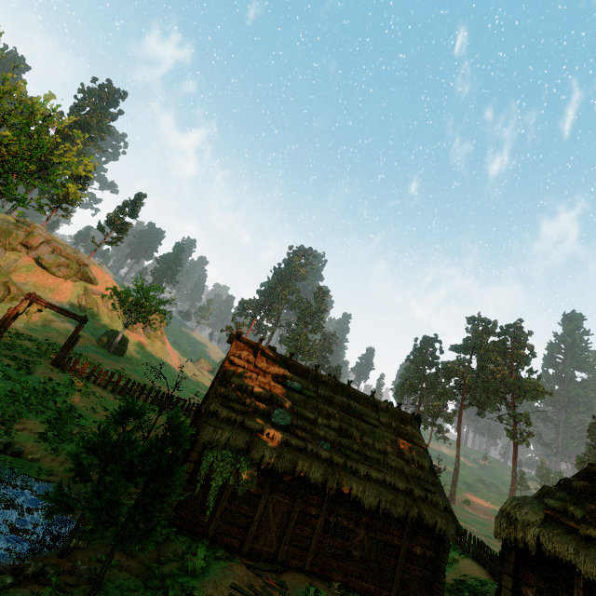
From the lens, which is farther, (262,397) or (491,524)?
(491,524)

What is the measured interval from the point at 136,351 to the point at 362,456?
42312mm

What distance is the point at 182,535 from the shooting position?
1012 centimetres

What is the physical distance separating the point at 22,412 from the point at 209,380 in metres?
51.0

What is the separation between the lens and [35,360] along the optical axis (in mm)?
19062

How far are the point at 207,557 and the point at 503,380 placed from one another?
6495 centimetres

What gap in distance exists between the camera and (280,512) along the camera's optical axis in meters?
11.8

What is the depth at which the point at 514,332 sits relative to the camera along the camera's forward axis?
61.5 metres

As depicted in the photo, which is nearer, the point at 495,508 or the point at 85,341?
the point at 85,341

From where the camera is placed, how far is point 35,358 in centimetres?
1984

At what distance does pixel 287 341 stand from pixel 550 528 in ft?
204

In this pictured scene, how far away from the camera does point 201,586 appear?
7879 mm

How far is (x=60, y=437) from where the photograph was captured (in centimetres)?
1353

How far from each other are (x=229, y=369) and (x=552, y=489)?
43.5 feet

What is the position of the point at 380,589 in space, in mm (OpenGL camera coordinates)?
(3330, -11757, -12039)

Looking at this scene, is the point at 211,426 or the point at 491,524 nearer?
the point at 211,426

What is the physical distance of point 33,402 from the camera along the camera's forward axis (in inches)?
619

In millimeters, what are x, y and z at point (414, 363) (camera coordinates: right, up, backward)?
(25198, -14155, -64250)

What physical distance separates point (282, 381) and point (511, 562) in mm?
10638

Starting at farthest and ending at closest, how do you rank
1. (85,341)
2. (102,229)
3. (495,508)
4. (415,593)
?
(495,508) > (102,229) > (85,341) > (415,593)

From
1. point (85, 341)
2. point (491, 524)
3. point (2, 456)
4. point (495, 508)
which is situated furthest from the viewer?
point (495, 508)

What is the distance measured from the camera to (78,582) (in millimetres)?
6320

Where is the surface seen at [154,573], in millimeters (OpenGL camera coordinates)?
(-3979, -7611, -8242)
